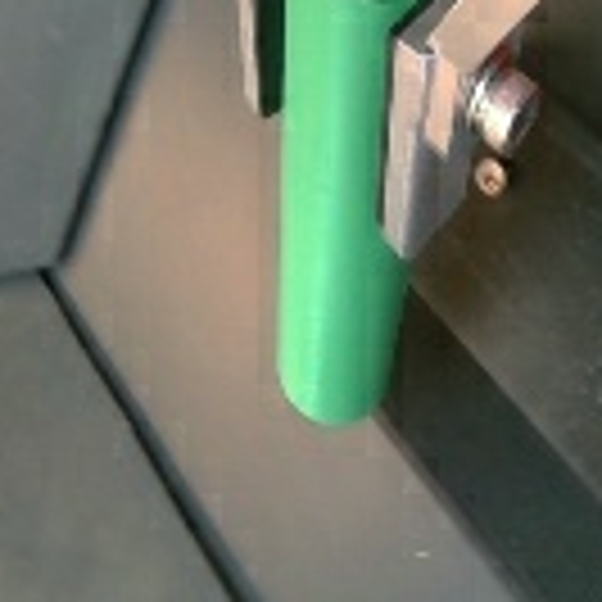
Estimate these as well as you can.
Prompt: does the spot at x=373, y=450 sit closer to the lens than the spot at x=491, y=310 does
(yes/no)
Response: No

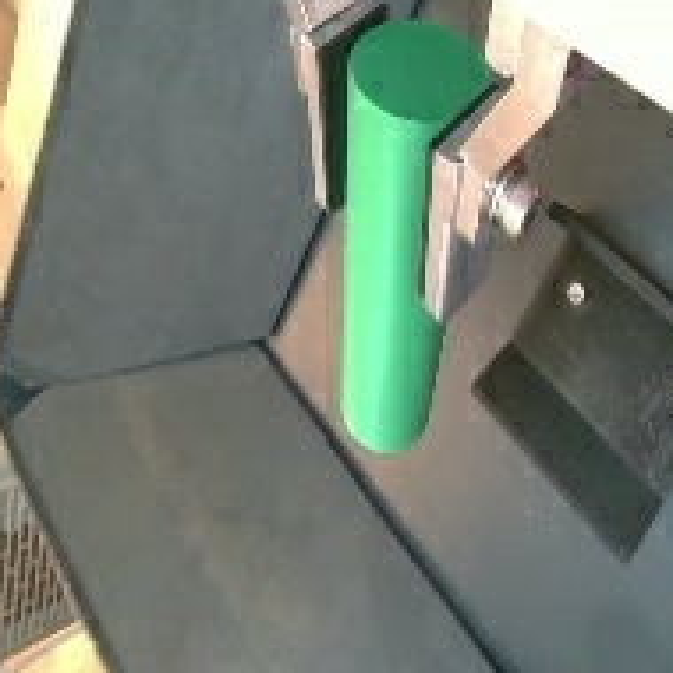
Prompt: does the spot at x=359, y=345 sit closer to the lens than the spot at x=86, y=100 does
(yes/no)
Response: Yes

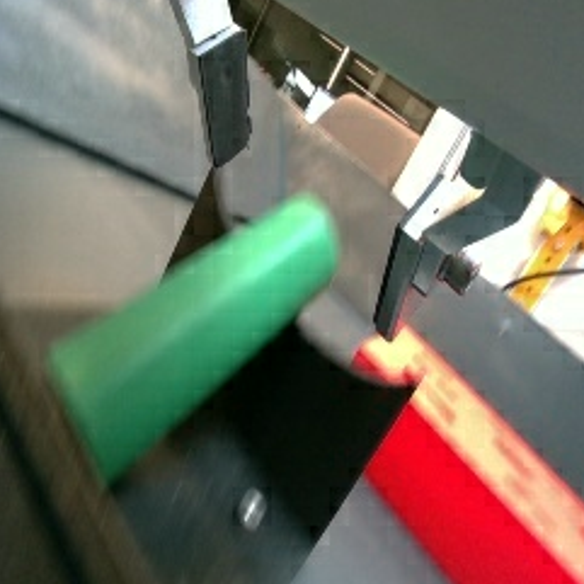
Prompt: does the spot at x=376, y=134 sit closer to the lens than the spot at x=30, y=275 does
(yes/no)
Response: No

